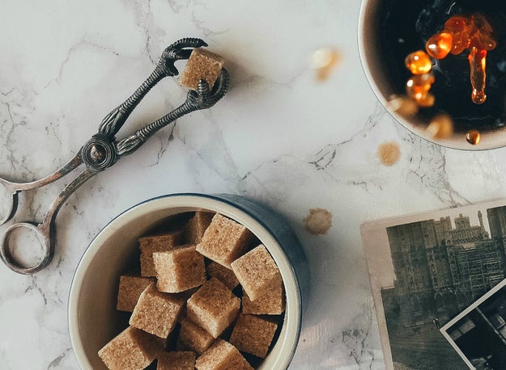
> Could you estimate how far the brown sugar cube at (213, 307) is from the camera? Measure in mm.
301 mm
> How wide do my fingers need to spread to hold the brown sugar cube at (213, 307)? Measure in mm.
18 mm
